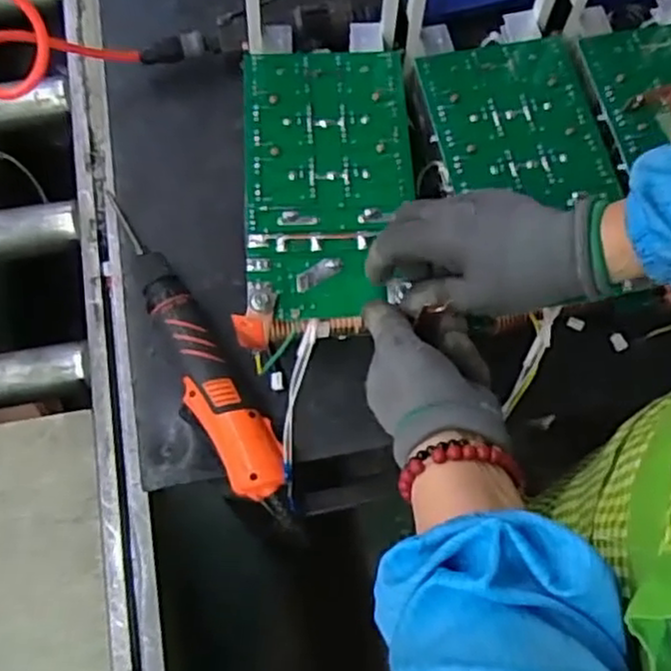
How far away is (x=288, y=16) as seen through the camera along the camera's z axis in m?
0.693

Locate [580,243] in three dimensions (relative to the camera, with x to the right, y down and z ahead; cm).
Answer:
(14.7, -5.5, 42.7)

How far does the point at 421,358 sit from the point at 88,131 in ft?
1.502

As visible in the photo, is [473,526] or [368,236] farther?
[368,236]

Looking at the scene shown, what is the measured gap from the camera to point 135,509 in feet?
1.914

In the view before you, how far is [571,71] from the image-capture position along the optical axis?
57.5cm

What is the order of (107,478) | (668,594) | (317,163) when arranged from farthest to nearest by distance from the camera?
1. (107,478)
2. (317,163)
3. (668,594)

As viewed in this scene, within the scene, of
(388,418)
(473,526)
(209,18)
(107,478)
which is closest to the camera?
(473,526)

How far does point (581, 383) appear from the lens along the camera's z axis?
627 millimetres

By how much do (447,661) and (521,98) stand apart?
0.428 metres

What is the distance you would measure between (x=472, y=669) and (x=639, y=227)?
0.828ft

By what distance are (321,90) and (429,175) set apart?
12.9 centimetres

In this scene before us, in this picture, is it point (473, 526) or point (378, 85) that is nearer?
point (473, 526)

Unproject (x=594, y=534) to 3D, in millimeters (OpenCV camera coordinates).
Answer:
(143, 110, 394)

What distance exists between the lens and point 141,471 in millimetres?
584

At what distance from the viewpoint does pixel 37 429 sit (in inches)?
23.66

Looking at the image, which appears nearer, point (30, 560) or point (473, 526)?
point (473, 526)

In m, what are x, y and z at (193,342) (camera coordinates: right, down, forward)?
(-0.116, 0.006, 0.582)

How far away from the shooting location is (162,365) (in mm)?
618

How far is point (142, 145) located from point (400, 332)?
0.376 m

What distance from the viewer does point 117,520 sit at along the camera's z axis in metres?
0.586

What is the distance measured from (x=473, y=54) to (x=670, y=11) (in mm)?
191

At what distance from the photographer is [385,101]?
0.554 meters
